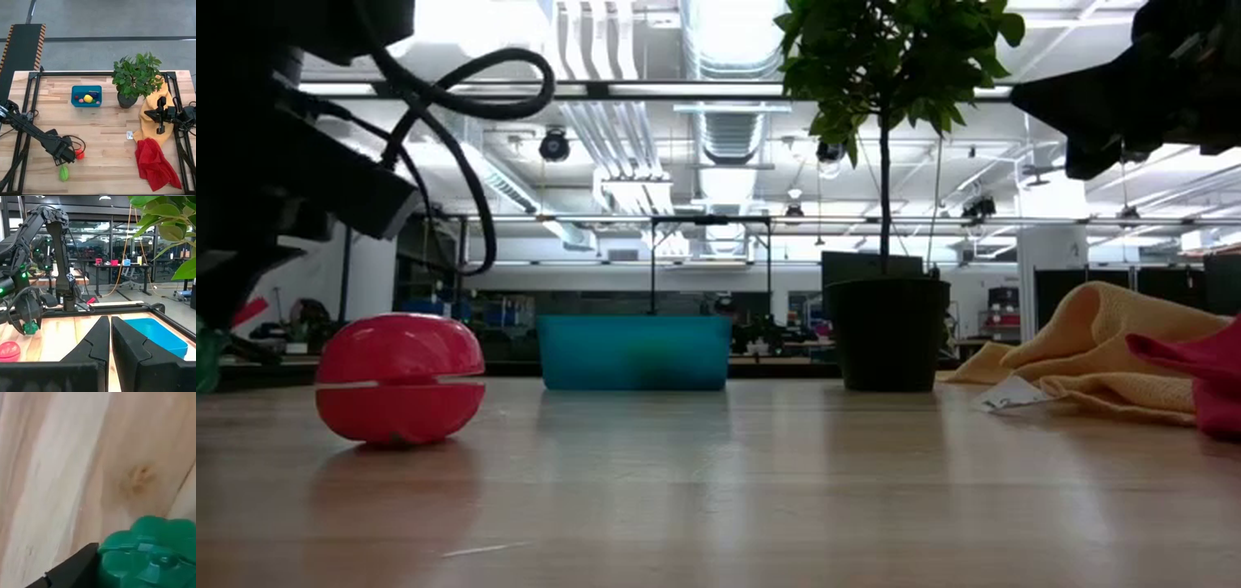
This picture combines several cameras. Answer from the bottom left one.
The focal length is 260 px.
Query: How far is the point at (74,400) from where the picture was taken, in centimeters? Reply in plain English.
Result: The distance between the lens and the point at (74,400) is 11.9 centimeters.
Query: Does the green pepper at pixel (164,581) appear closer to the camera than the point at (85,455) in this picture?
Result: Yep
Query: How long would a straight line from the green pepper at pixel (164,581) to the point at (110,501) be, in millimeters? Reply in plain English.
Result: The distance separating the green pepper at pixel (164,581) and the point at (110,501) is roughly 65 millimeters.
